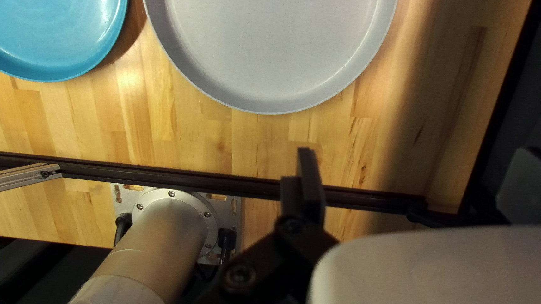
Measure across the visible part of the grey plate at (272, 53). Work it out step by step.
Actual span ≈ 21.5 cm
Opposite edges: (168, 55), (373, 55)
Span in pixels = 373 - 168 = 205 px
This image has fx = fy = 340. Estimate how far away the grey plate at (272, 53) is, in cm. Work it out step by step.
Depth = focal length * actual span / span in pixels = 340 * 21.5 / 205 = 35.7 cm
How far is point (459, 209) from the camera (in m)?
0.432
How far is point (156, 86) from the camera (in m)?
0.404
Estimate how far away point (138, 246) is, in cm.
36.5
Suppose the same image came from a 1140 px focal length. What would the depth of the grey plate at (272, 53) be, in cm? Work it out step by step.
Depth = focal length * actual span / span in pixels = 1140 * 21.5 / 205 = 119.6 cm
